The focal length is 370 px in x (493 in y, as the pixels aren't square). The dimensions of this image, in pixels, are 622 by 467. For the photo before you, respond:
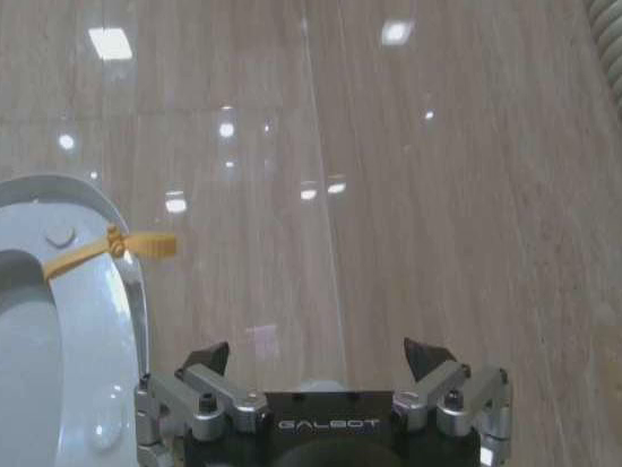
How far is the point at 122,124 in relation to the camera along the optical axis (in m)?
0.781

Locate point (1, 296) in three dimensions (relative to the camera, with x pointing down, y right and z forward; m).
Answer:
(0.055, -0.355, 0.411)

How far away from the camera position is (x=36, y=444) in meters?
0.374

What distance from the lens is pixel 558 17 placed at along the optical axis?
0.693 ft

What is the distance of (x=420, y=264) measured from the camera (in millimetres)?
389

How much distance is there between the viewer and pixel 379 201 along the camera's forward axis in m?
0.498

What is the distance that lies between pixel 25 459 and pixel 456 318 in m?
0.442

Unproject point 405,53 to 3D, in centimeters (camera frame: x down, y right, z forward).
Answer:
(-14.7, 10.2, 40.5)

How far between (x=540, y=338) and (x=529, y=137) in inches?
3.75

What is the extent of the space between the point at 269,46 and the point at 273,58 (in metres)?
0.025

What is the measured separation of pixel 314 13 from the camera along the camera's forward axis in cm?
81.8

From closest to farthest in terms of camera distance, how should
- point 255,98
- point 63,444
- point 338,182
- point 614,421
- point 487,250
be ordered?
1. point 614,421
2. point 487,250
3. point 63,444
4. point 338,182
5. point 255,98

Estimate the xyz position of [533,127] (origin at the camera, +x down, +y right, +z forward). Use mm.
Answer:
(-50, 138, 232)

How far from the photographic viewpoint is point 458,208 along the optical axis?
1.033 feet

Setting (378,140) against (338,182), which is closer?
(378,140)

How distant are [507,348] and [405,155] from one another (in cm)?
20.2

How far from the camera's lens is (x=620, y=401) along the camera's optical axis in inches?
7.21

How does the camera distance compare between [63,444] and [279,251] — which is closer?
[63,444]

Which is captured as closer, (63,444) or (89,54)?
(63,444)

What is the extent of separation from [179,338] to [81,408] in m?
0.347

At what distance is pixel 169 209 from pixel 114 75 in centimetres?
27.6

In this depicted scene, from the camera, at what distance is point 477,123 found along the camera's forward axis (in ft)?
0.937

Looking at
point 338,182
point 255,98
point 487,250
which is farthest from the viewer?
point 255,98
